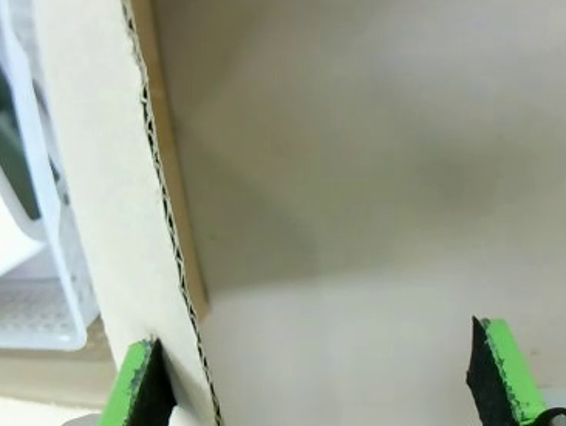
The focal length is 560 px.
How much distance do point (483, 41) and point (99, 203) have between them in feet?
0.65

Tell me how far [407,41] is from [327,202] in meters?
0.09

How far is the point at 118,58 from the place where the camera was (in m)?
0.13

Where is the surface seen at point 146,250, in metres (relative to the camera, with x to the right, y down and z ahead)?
(-0.035, 0.009, 0.139)

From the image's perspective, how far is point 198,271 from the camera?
0.32 metres

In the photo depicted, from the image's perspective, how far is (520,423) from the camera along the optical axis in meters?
0.10

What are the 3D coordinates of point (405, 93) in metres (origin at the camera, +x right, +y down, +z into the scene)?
(0.060, -0.059, 0.269)

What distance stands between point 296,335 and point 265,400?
0.05 m

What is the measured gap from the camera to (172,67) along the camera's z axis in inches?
11.66

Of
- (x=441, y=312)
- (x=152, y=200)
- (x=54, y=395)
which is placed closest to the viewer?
(x=152, y=200)

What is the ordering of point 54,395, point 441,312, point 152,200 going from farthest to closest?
point 441,312 → point 54,395 → point 152,200

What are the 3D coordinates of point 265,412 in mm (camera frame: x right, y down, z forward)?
(-12, 128, 345)

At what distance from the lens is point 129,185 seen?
0.447 feet

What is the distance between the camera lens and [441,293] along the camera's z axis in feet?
0.96

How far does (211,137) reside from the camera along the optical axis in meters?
0.30

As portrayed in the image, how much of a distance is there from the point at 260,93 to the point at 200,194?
0.07 metres

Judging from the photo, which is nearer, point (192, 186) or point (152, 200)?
point (152, 200)

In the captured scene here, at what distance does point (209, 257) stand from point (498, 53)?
193 mm

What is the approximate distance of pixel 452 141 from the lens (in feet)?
0.88

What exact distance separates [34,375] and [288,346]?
0.15m

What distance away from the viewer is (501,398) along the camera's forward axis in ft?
0.37

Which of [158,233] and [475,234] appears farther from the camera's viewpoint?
[475,234]

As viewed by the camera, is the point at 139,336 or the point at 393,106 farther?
the point at 393,106
